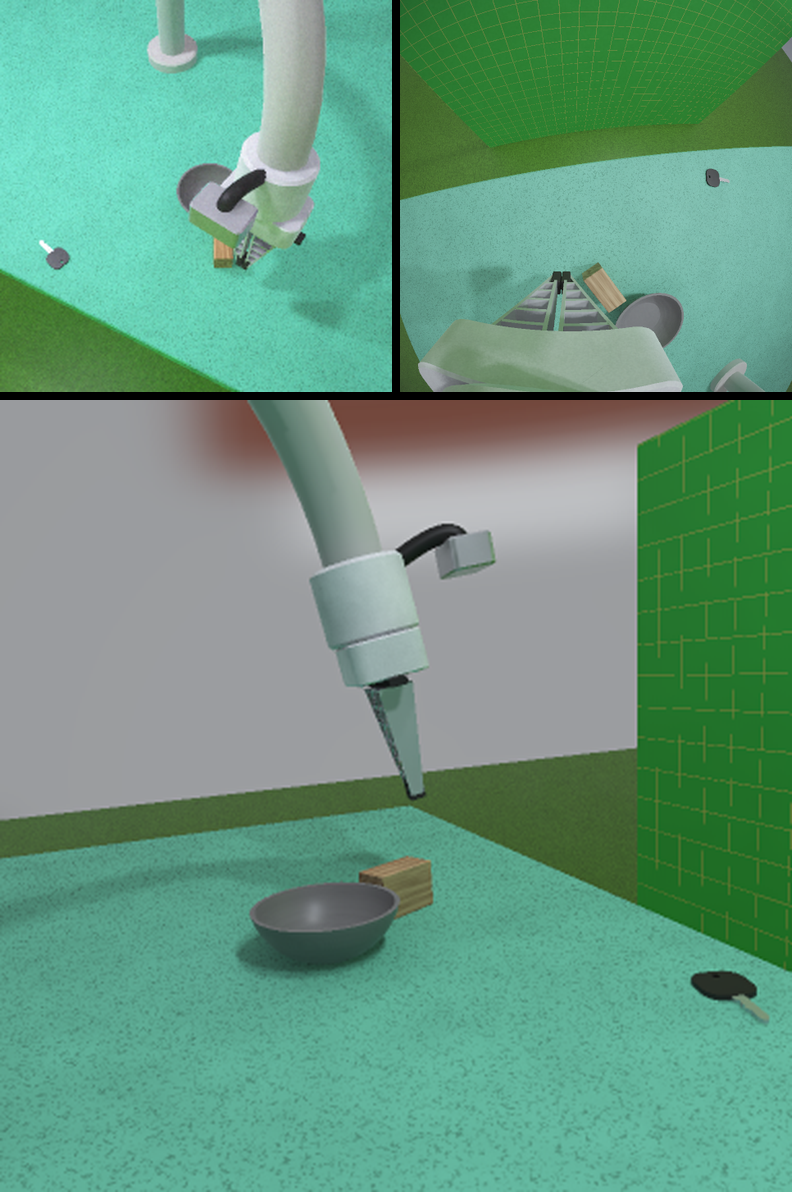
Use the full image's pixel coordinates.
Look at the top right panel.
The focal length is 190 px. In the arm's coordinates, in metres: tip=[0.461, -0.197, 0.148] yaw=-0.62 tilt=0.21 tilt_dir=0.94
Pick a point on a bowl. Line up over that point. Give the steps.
Bowl: pixel (655, 316)
Spot straight below the gripper: (565, 261)
Error right in the image ≈ 0.117 m
Error up in the image ≈ -0.085 m
Image right, in the arm's axes = (cos(yaw), sin(yaw)) = (cos(-0.62), sin(-0.62)) = (0.814, -0.581)
Image up, in the arm's axes = (-sin(yaw), cos(yaw)) = (0.581, 0.814)
Move = error right × image right + error up × image up = 0.117 × (0.814, -0.581) + (-0.085) × (0.581, 0.814) = (0.046, -0.137) m
Target = tip + move = (0.461, -0.197) + (0.046, -0.137) = (0.507, -0.334) m
Length of the move = √(0.046² + (-0.137)²) = 0.145 m
Lined up to begin with (within 0.02 m)? 0.145 ≥ 0.02, so no
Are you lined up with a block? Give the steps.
Block: pixel (603, 287)
Spot straight below the gripper: (565, 261)
Error right in the image ≈ 0.040 m
Error up in the image ≈ -0.024 m
Image right, in the arm's axes = (cos(yaw), sin(yaw)) = (cos(-0.62), sin(-0.62)) = (0.814, -0.581)
Image up, in the arm's axes = (-sin(yaw), cos(yaw)) = (0.581, 0.814)
Move = error right × image right + error up × image up = 0.040 × (0.814, -0.581) + (-0.024) × (0.581, 0.814) = (0.019, -0.043) m
Target = tip + move = (0.461, -0.197) + (0.019, -0.043) = (0.480, -0.240) m
Length of the move = √(0.019² + (-0.043)²) = 0.047 m
Lined up (within 0.02 m)? 0.047 ≥ 0.02, so no
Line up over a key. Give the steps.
Key: pixel (714, 177)
Spot straight below the gripper: (565, 261)
Error right in the image ≈ 0.224 m
Error up in the image ≈ 0.105 m
Image right, in the arm's axes = (cos(yaw), sin(yaw)) = (cos(-0.62), sin(-0.62)) = (0.814, -0.581)
Image up, in the arm's axes = (-sin(yaw), cos(yaw)) = (0.581, 0.814)
Move = error right × image right + error up × image up = 0.224 × (0.814, -0.581) + 0.105 × (0.581, 0.814) = (0.243, -0.045) m
Target = tip + move = (0.461, -0.197) + (0.243, -0.045) = (0.704, -0.242) m
Length of the move = √(0.243² + (-0.045)²) = 0.247 m
Lined up to begin with (within 0.02 m)? 0.247 ≥ 0.02, so no
